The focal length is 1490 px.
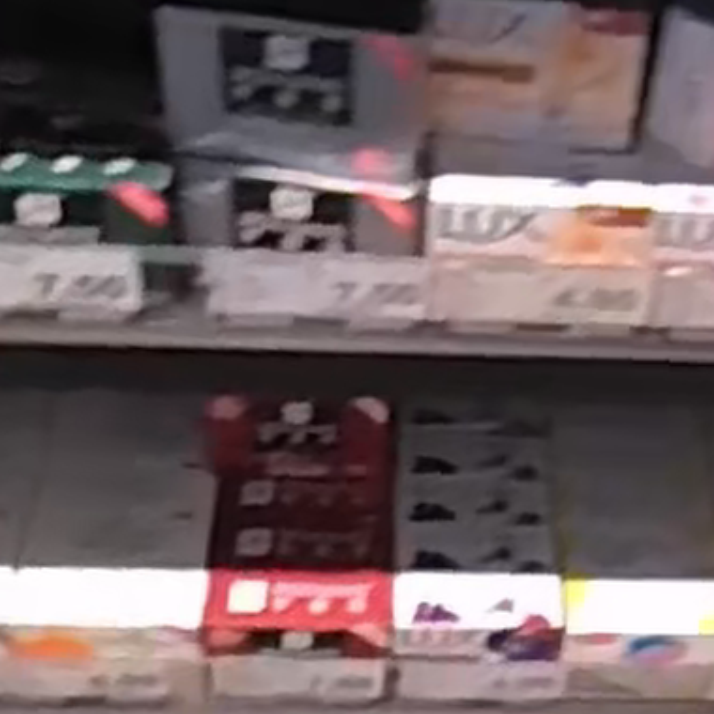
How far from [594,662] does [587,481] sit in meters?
0.110

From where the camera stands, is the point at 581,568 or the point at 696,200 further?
the point at 581,568

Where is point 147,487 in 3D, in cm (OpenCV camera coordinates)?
(-11.5, 7.3, 83.6)

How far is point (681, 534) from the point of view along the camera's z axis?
2.721 ft

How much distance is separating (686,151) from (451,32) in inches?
4.26

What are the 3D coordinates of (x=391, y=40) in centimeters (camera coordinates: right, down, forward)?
(1.3, -11.9, 56.6)

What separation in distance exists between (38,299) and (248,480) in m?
0.239

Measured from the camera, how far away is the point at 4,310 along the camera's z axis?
627mm

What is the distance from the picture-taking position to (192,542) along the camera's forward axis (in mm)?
810

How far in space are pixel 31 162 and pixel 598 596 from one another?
37.7 cm

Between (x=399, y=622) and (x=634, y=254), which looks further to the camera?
(x=399, y=622)

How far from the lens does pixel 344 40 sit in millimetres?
562

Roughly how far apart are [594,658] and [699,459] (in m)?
0.153

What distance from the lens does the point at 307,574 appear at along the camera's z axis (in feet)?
2.581

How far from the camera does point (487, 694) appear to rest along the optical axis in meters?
0.798

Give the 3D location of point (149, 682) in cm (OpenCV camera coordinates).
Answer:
(-11.0, 17.3, 79.9)

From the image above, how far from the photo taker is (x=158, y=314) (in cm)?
63.9

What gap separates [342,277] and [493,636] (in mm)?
248

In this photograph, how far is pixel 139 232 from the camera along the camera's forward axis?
0.607m

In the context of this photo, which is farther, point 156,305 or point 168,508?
point 168,508

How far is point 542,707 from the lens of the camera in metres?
0.810
